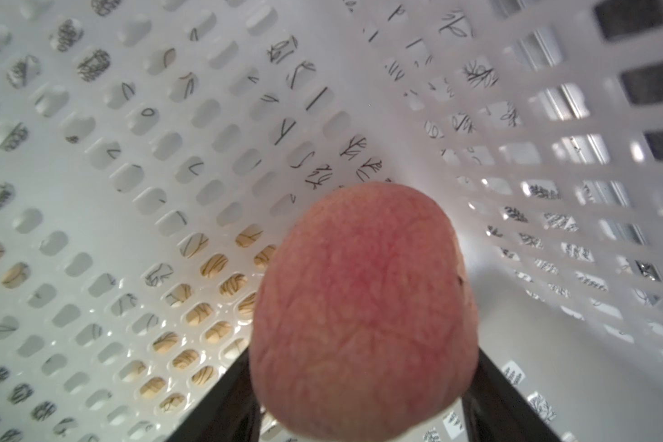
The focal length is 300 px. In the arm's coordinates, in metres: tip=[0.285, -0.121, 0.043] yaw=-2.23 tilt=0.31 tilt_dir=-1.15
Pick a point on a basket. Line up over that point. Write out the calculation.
Basket: at (107, 100)
Spot straight below the gripper: (349, 307)
Error right in the picture ≈ -0.077 m
Error up in the picture ≈ 0.073 m
Picture right, in the arm's axes = (cos(yaw), sin(yaw)) = (cos(-2.23), sin(-2.23)) = (-0.612, -0.790)
Picture up, in the arm's axes = (-sin(yaw), cos(yaw)) = (0.790, -0.612)
Move = error right · picture right + error up · picture up = -0.077 · (-0.612, -0.790) + 0.073 · (0.790, -0.612) = (0.105, 0.016) m
Goal = tip + move = (0.285, -0.121) + (0.105, 0.016) = (0.390, -0.105) m
Length of the move = √(0.105² + 0.016²) = 0.106 m
Lined up before moving (within 0.02 m)? 0.106 ≥ 0.02, so no
